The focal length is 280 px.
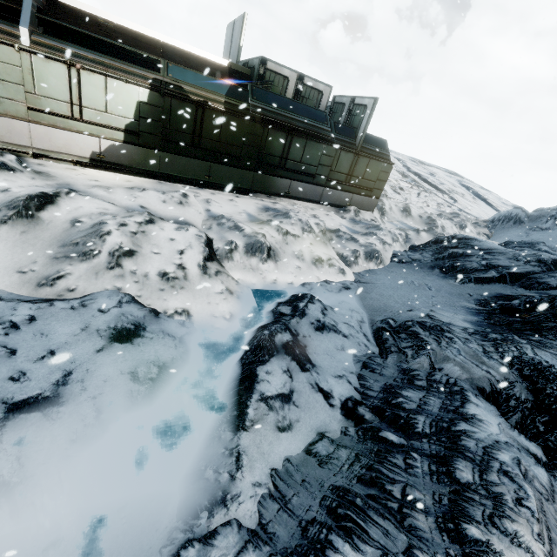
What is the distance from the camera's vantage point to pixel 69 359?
4.11 meters

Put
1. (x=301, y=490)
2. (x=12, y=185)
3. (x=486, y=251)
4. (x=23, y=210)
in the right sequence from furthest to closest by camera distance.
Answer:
(x=486, y=251), (x=12, y=185), (x=23, y=210), (x=301, y=490)

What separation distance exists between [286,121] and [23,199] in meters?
8.54

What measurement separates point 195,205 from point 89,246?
437 centimetres

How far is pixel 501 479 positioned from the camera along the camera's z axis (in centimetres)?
299

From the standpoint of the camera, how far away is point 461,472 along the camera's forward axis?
3139 mm

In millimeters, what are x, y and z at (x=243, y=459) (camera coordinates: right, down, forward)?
(-454, 2328, 3590)

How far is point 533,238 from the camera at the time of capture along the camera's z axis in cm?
1958

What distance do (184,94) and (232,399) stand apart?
10.1 metres

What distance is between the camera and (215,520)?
299 centimetres

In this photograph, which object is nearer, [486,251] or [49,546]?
[49,546]

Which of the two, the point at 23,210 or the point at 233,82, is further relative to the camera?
the point at 233,82

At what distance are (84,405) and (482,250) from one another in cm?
1374

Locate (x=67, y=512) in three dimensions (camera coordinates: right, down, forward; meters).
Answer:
(-2.26, 2.51, 2.99)

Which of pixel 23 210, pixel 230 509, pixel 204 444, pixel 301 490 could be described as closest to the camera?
pixel 230 509

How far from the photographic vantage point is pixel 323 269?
360 inches

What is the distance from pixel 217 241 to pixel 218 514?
6.28 m

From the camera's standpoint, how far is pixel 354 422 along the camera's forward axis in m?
4.35

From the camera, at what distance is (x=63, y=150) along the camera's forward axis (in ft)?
29.3

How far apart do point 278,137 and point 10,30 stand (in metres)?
8.24

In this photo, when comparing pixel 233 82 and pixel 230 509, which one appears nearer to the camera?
pixel 230 509

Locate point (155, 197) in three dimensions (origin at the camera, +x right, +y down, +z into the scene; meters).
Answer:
(-3.87, -2.55, 8.74)

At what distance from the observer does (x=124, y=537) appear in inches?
112
